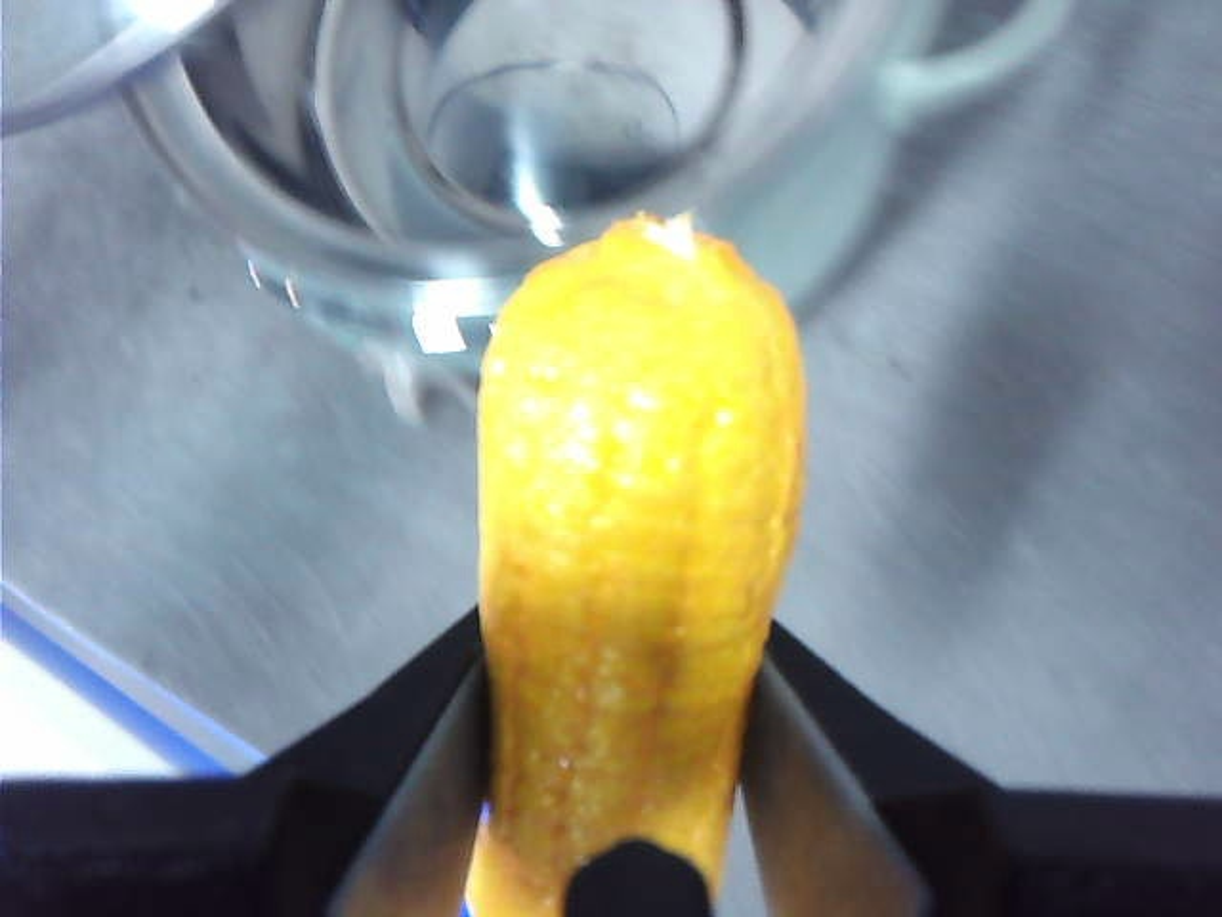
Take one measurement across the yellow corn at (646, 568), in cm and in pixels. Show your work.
Real span ≈ 3.6 cm
Endpoints: (481, 564), (784, 572)
Span in pixels = √((784 − 481)² + (572 − 564)²) = 303 px
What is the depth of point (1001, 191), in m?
0.327
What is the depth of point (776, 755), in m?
0.103
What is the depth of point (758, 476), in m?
0.092
